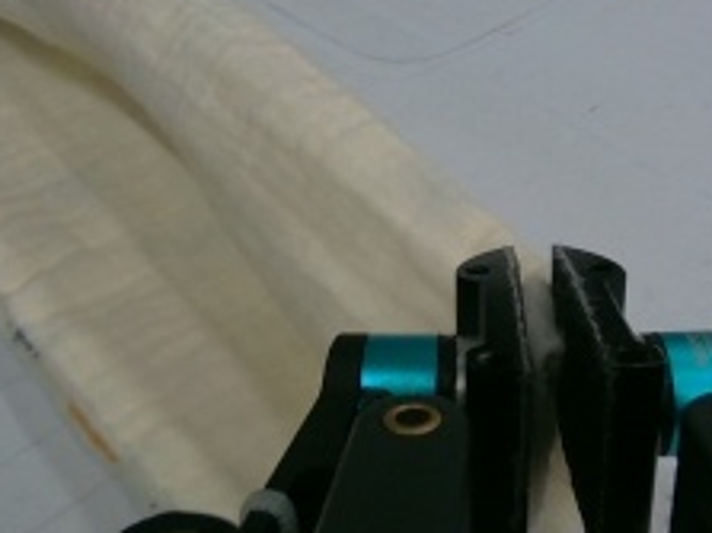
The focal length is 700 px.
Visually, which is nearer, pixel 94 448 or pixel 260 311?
pixel 94 448

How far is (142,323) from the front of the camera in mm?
180

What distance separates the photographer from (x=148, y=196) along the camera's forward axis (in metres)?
0.215

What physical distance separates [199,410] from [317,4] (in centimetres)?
19.2

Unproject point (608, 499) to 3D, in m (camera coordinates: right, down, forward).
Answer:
(0.028, 0.026, 0.073)

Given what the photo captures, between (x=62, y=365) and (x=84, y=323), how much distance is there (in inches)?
0.51

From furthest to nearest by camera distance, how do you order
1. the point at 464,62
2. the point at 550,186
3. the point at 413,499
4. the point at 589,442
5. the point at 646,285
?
the point at 464,62, the point at 550,186, the point at 646,285, the point at 589,442, the point at 413,499

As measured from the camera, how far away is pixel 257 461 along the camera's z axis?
14.5 cm

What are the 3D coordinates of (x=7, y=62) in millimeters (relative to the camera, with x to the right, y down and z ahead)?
(-122, -72, 269)

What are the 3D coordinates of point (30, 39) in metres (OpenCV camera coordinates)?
(-0.118, -0.083, 0.278)

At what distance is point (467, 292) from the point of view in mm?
89

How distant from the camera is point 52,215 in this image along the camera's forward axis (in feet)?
0.688

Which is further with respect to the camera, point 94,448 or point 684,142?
point 684,142

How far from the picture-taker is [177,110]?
0.158 metres

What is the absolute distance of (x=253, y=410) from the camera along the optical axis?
0.522ft

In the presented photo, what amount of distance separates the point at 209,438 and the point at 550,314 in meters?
0.084

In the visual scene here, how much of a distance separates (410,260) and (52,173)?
0.153m

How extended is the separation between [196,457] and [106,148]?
124mm

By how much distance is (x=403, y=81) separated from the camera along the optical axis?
0.822 ft

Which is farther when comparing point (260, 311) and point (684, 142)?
point (684, 142)

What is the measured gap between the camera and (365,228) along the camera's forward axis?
0.380 ft

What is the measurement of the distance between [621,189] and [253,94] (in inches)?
4.58

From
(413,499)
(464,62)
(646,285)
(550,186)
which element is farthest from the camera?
(464,62)
